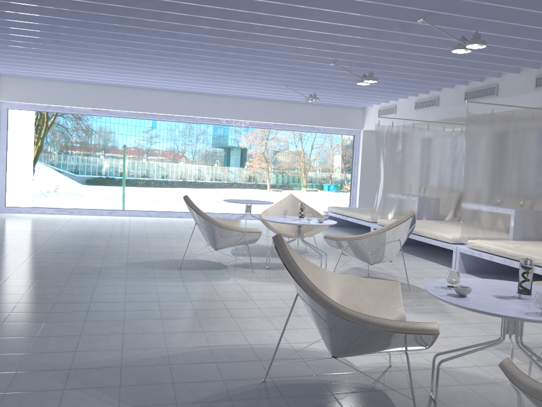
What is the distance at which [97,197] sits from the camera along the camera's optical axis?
37.5ft

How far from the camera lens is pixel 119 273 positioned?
16.3ft

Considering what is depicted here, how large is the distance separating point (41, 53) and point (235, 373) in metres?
5.96

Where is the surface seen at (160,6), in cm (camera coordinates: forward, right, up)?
(470, -100, 179)

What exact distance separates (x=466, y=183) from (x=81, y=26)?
4612 mm

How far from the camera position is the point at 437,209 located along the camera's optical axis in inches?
331

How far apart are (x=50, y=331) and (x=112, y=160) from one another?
864 cm

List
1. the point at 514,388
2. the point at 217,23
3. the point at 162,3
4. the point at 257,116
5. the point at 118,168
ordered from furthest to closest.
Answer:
the point at 118,168
the point at 257,116
the point at 217,23
the point at 162,3
the point at 514,388

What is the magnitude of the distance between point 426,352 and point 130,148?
9.48 m

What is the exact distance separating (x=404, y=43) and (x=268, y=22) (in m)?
1.47

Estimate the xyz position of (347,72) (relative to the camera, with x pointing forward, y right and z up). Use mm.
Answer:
(7434, 1100, 1879)

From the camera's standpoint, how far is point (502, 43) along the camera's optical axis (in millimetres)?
5242

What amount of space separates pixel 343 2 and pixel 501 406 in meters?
3.34

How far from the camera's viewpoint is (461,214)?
597 cm

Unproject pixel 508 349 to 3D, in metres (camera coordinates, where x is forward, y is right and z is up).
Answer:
(3.35, 1.53, -0.95)

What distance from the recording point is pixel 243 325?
3577 mm

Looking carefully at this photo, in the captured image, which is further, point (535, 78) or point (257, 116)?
point (257, 116)

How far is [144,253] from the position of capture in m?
6.12

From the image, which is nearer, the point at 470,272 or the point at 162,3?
the point at 162,3

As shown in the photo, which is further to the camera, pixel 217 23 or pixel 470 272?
pixel 470 272

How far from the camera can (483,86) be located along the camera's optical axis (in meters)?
7.21

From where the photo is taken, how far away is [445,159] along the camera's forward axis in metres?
8.35

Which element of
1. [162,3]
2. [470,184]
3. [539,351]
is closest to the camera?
[539,351]
